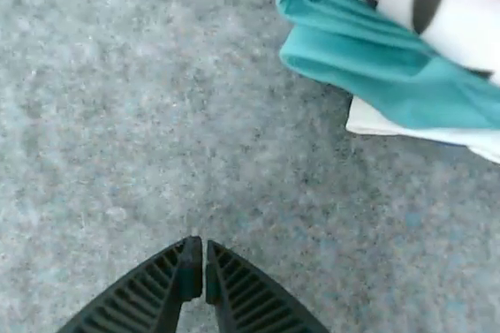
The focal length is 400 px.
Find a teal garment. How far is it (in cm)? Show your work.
Pixel: (340, 44)
Opposite edges: (277, 5), (482, 128)
Apparent span = √((482 − 277)² + (128 − 5)²) = 239 px
Physical span ≈ 6.7 cm
Depth = focal length × physical span ÷ apparent span = 400 × 6.7 ÷ 239 = 11.2 cm
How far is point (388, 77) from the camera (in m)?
0.10
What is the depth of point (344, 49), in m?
0.11
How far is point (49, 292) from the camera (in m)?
0.13
